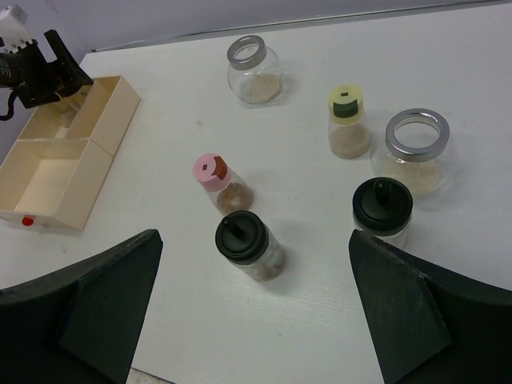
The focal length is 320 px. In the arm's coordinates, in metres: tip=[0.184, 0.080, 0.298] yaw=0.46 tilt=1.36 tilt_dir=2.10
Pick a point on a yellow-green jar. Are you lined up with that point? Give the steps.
Yellow-green jar: pixel (347, 120)
Where the gripper would land if lowered vertically: (327, 313)
Offset right in the image ≈ 0.061 m
Offset up in the image ≈ 0.235 m
Image right, in the arm's axes = (cos(yaw), sin(yaw)) = (cos(0.46), sin(0.46)) = (0.896, 0.444)
Image up, in the arm's axes = (-sin(yaw), cos(yaw)) = (-0.444, 0.896)
Move = offset right · image right + offset up · image up = 0.061 · (0.896, 0.444) + 0.235 · (-0.444, 0.896) = (-0.050, 0.238) m
New position = tip + move = (0.184, 0.080) + (-0.050, 0.238) = (0.134, 0.318) m
Distance to move = √((-0.050)² + 0.238²) = 0.243 m
Lined up (within 0.02 m)? 0.243 ≥ 0.02, so no
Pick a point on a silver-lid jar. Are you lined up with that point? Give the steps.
Silver-lid jar: pixel (416, 152)
Where the gripper would land if lowered vertically: (327, 313)
Offset right in the image ≈ 0.128 m
Offset up in the image ≈ 0.157 m
Image right, in the arm's axes = (cos(yaw), sin(yaw)) = (cos(0.46), sin(0.46)) = (0.896, 0.444)
Image up, in the arm's axes = (-sin(yaw), cos(yaw)) = (-0.444, 0.896)
Move = offset right · image right + offset up · image up = 0.128 · (0.896, 0.444) + 0.157 · (-0.444, 0.896) = (0.045, 0.198) m
New position = tip + move = (0.184, 0.080) + (0.045, 0.198) = (0.229, 0.278) m
Distance to move = √(0.045² + 0.198²) = 0.203 m
Lined up (within 0.02 m)? 0.203 ≥ 0.02, so no
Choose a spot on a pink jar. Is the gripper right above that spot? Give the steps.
Pink jar: pixel (214, 180)
Where the gripper would land if lowered vertically: (327, 313)
Offset right in the image ≈ -0.123 m
Offset up in the image ≈ 0.164 m
Image right, in the arm's axes = (cos(yaw), sin(yaw)) = (cos(0.46), sin(0.46)) = (0.896, 0.444)
Image up, in the arm's axes = (-sin(yaw), cos(yaw)) = (-0.444, 0.896)
Move = offset right · image right + offset up · image up = -0.123 · (0.896, 0.444) + 0.164 · (-0.444, 0.896) = (-0.183, 0.092) m
New position = tip + move = (0.184, 0.080) + (-0.183, 0.092) = (0.001, 0.172) m
Distance to move = √((-0.183)² + 0.092²) = 0.205 m
Lined up (within 0.02 m)? 0.205 ≥ 0.02, so no
